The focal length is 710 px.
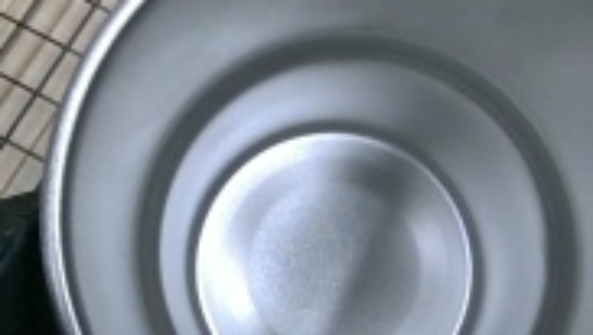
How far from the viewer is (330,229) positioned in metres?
0.106

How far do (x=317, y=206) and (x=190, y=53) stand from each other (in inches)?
1.16

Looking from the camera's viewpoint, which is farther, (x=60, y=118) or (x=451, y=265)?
(x=451, y=265)

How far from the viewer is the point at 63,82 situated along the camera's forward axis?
178mm

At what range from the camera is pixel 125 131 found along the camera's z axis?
3.54 inches

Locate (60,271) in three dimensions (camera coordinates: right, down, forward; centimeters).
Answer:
(-2.4, 1.0, 7.1)

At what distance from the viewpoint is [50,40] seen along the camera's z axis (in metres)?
0.180

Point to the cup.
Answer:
(392,226)

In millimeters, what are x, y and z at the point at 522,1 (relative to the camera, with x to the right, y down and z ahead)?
(28, -20, 86)

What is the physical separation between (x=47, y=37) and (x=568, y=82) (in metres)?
0.135

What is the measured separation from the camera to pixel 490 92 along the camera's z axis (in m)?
0.096

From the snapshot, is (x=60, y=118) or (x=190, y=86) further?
(x=190, y=86)

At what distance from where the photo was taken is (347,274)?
0.352 ft

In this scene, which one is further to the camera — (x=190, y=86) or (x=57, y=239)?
(x=190, y=86)

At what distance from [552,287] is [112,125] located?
60mm

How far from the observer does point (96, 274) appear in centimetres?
7.9

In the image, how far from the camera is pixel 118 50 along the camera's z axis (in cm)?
7.7
